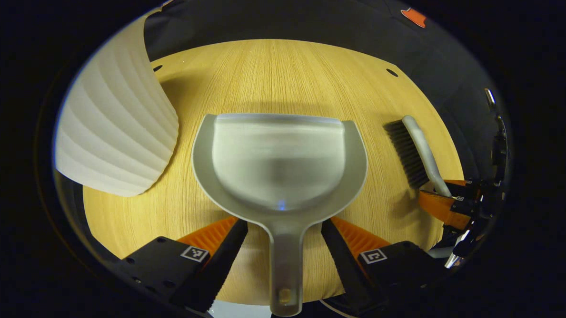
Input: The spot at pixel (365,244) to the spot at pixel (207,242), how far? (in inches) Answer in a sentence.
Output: The segment joining the spot at pixel (365,244) and the spot at pixel (207,242) has a length of 4 inches.
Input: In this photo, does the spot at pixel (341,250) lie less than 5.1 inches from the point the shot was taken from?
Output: Yep.
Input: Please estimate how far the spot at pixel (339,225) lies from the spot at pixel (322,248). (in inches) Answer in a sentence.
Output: The real-world distance between the spot at pixel (339,225) and the spot at pixel (322,248) is approximately 2 inches.
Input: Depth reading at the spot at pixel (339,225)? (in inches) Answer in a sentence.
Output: Relative to the camera, the spot at pixel (339,225) sits at a depth of 4 inches.
